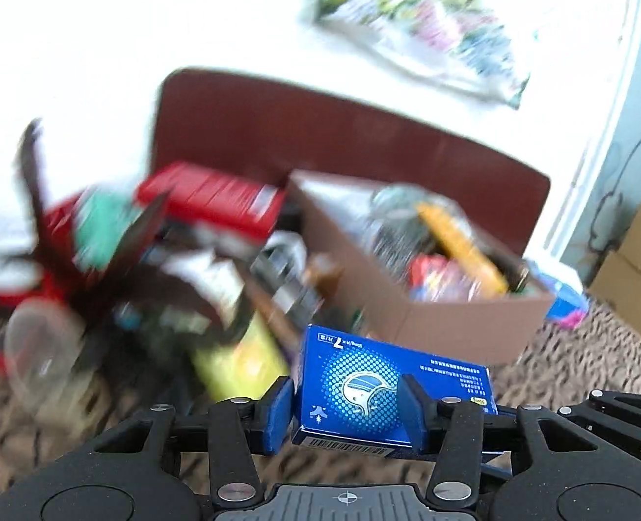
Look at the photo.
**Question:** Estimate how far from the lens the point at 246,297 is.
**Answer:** 32.2 cm

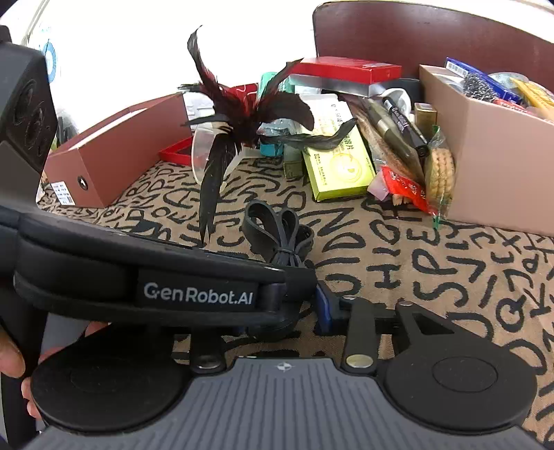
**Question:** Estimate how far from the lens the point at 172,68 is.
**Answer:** 51.8 cm

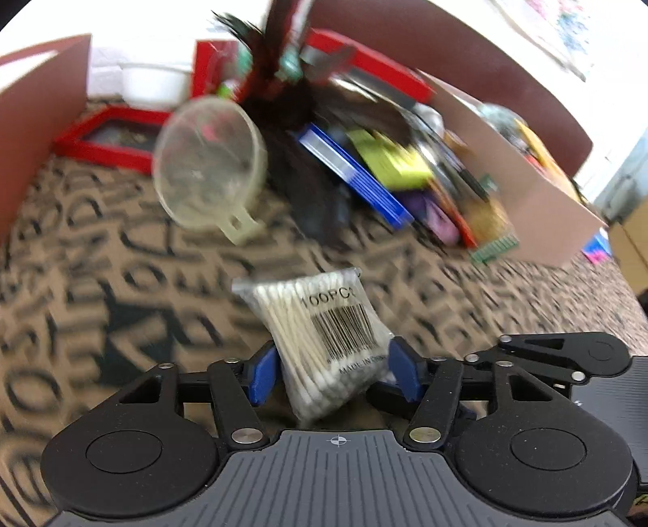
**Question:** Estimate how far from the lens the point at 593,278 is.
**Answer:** 46.9 cm

